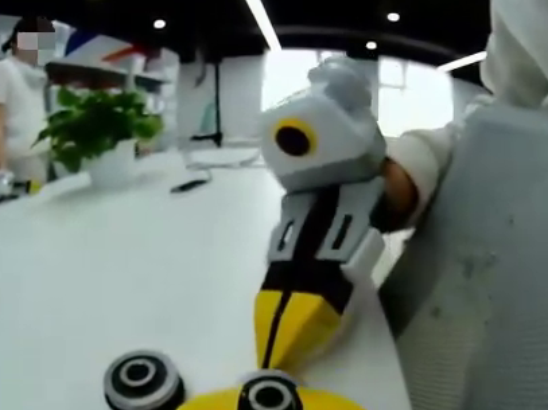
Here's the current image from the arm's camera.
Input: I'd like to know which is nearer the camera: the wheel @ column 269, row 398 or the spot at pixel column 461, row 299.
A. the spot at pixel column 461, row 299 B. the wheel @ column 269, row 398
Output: B
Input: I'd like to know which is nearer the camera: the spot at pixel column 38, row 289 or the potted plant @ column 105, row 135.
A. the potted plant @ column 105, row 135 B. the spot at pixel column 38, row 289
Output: B
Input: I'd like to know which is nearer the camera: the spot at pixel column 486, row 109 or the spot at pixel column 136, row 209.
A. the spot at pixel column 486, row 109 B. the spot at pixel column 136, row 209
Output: A
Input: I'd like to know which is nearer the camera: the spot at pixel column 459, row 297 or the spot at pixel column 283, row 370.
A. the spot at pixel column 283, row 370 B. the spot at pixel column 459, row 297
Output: A
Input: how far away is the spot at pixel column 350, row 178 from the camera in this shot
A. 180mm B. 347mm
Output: A
